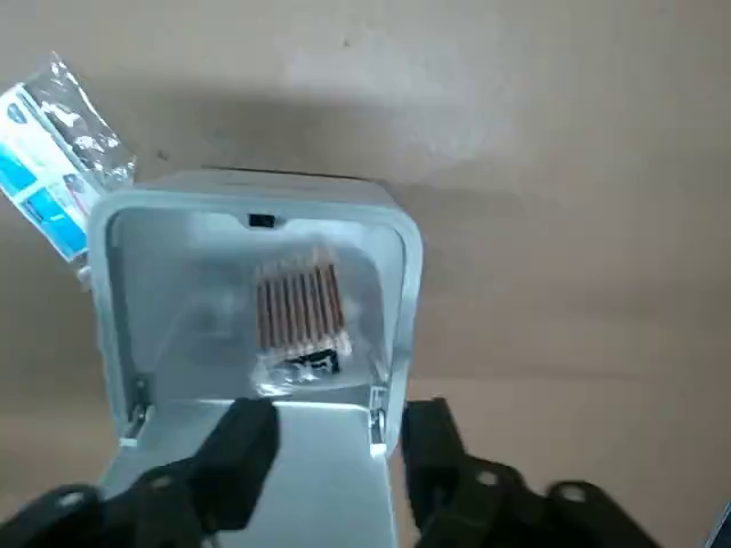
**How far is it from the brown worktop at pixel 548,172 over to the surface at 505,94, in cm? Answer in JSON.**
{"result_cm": 6.3}

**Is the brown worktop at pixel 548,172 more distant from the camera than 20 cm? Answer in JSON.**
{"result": true}

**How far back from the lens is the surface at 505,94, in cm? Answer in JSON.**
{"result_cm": 28.9}

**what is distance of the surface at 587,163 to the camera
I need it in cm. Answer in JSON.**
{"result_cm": 30.9}

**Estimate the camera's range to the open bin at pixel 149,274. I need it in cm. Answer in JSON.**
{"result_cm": 23.9}

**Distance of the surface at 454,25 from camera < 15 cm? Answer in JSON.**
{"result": false}

